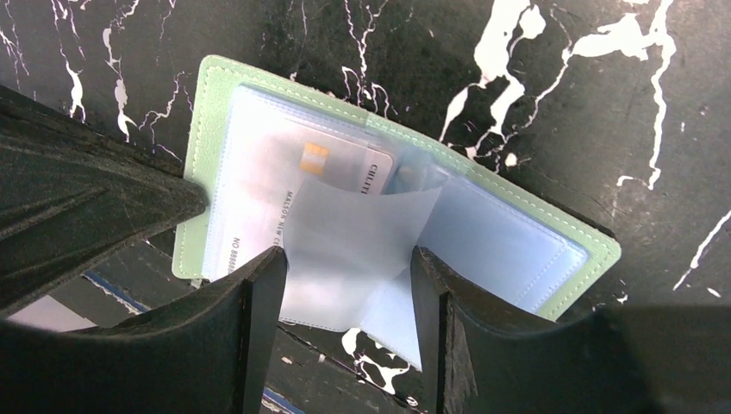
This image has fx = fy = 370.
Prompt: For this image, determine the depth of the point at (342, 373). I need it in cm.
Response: 21.6 cm

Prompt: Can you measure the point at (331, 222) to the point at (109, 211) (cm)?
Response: 7.7 cm

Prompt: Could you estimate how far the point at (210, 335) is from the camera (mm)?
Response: 73 mm

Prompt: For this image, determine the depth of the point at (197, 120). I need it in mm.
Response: 133 mm

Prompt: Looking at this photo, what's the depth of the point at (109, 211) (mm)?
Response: 124 mm

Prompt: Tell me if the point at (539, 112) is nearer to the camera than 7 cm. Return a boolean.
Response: False

